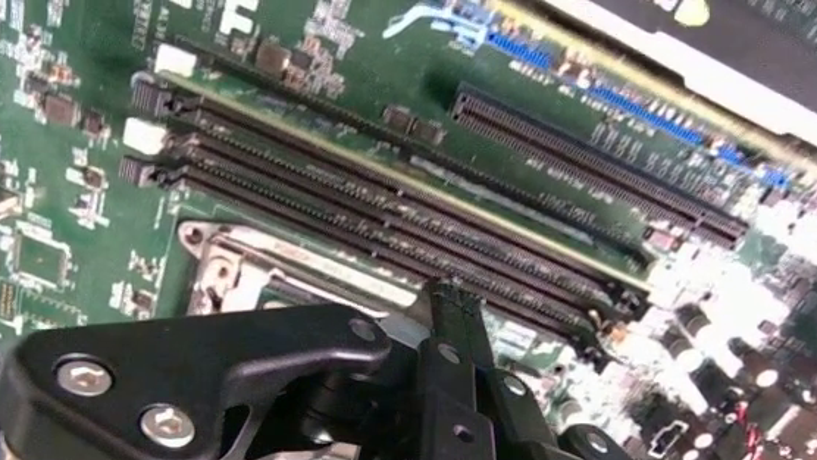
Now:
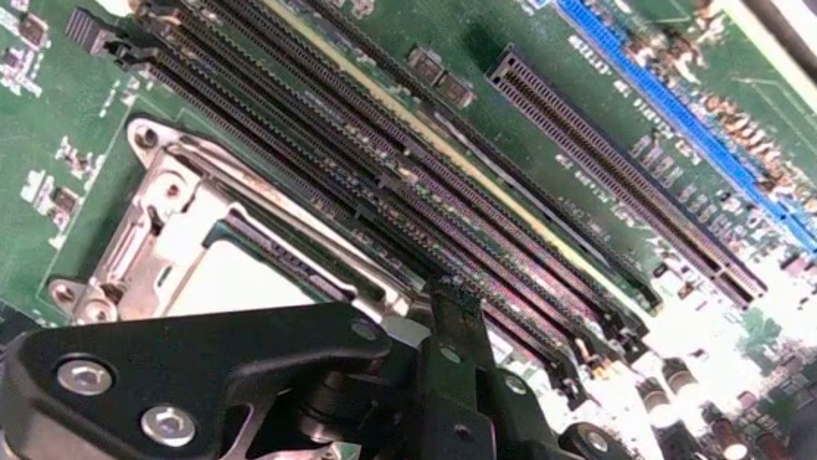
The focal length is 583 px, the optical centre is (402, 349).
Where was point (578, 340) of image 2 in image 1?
[591, 311]
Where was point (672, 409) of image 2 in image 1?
[697, 352]
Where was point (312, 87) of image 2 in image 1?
[311, 162]
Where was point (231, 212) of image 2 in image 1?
[272, 277]
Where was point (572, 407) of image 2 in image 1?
[599, 371]
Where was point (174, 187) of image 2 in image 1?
[223, 269]
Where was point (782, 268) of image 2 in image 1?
[760, 202]
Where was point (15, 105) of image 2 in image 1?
[92, 237]
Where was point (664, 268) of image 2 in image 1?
[651, 230]
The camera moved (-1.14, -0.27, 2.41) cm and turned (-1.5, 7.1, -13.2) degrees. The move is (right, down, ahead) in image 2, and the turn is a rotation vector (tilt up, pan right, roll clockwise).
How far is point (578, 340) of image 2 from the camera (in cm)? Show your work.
In image 1: (591, 311)
Lens distortion: small
Without the rotation = (591, 311) rotated by (1.5, -7.1, 13.2) degrees = (520, 332)
Disparity in x = 520 - 578 = -58 px
Pixels from centre = 520 - 402 = 118 px
Depth = (focal length × move right - pixels from centre × move ahead) / disparity = (583 × (-1.14) - 118 × 2.41) / (-58) = (-664.62 - 284.38) / (-58) = -949 / (-58) = 16.4 cm
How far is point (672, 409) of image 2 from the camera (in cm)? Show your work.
In image 1: (697, 352)
Lens distortion: small
Without the rotation = (697, 352) rotated by (1.5, -7.1, 13.2) degrees = (605, 393)
Disparity in x = 605 - 672 = -67 px
Pixels from centre = 605 - 402 = 203 px
Depth = (focal length × move right - pixels from centre × move ahead) / disparity = (583 × (-1.14) - 203 × 2.41) / (-67) = (-664.62 - 489.23) / (-67) = -1153.85 / (-67) = 17.2 cm
